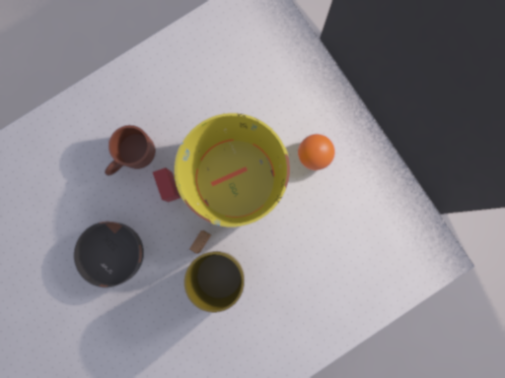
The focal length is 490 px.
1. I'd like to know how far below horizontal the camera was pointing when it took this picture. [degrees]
85
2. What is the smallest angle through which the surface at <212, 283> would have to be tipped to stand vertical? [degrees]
90
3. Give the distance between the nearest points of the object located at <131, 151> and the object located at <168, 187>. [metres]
0.027
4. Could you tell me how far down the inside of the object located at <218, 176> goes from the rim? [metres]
0.126
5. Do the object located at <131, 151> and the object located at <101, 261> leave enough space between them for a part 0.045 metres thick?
Yes.
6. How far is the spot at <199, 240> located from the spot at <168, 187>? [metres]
0.104
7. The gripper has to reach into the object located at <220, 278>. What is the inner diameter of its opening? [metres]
0.086
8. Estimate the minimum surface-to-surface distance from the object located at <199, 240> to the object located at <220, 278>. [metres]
0.008
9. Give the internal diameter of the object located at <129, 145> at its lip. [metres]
0.063
